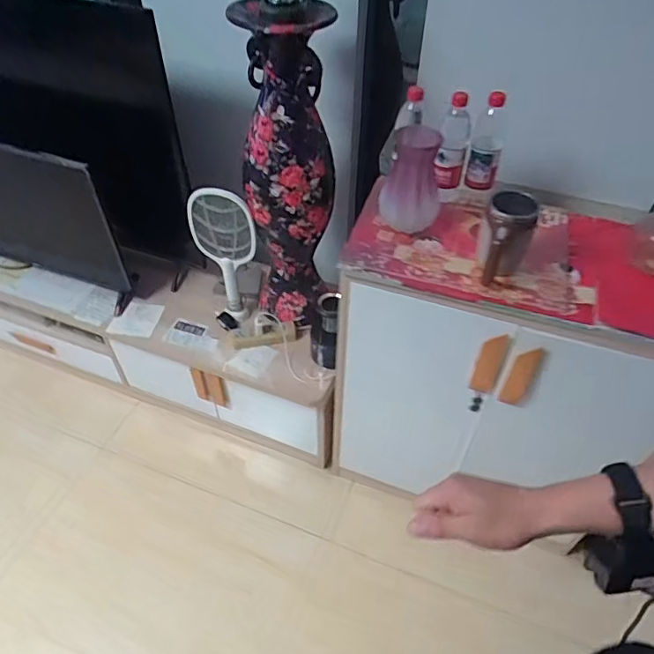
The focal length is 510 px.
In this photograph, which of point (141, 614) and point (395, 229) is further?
point (141, 614)

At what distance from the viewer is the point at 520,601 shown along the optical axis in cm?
135.1

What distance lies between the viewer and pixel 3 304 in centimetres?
159.7

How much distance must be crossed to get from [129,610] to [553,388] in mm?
1170

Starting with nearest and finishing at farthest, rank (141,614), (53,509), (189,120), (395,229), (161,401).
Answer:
(395,229)
(189,120)
(141,614)
(53,509)
(161,401)

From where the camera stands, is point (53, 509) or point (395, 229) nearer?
point (395, 229)

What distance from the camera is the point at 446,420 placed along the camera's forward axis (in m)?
1.180

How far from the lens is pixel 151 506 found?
148.7 cm

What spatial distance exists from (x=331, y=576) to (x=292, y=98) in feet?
3.917

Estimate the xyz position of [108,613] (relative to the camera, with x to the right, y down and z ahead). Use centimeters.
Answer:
(-55.8, 73.2, 131.6)

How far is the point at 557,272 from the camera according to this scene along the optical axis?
96.1 centimetres

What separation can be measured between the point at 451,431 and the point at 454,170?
57.9 cm

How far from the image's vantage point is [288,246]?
129.1 cm

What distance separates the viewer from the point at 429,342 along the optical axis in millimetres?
1038

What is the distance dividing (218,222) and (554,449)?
936 millimetres

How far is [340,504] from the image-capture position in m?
1.574

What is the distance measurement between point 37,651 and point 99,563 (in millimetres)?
227

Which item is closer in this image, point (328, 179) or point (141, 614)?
point (328, 179)

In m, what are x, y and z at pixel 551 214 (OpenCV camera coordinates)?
(0.474, -0.237, 1.086)

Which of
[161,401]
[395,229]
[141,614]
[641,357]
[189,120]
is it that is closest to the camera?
[641,357]

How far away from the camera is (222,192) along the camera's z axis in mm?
1199

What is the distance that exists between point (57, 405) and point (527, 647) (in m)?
1.568

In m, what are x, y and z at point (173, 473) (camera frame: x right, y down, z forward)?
(-0.469, 0.447, 1.567)
